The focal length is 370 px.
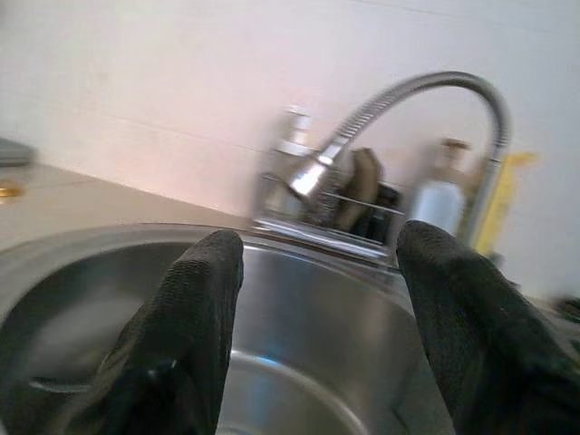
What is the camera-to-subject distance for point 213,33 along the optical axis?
1.824ft

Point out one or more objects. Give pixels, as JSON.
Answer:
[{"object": "curved faucet", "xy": [403, 91]}]

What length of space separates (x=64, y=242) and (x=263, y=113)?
0.320 metres

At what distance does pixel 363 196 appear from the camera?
0.478 meters

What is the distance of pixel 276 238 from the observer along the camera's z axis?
45.3cm

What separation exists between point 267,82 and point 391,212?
0.866 ft

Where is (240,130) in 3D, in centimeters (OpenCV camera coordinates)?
(-7.6, -12.6, 56.6)

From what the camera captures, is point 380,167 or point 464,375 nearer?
point 464,375

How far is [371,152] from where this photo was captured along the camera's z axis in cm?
49.6

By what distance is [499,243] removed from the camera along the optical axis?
20.43 inches

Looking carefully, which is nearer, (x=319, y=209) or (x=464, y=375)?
(x=464, y=375)

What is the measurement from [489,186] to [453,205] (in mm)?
75

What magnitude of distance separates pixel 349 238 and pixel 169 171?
0.327 metres

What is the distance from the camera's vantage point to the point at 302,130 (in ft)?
1.786

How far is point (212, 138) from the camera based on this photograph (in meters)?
0.577

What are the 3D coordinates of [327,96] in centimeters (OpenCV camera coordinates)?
(5.5, -16.9, 53.5)

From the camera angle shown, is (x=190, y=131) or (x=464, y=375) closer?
(x=464, y=375)

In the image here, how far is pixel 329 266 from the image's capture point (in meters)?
0.426
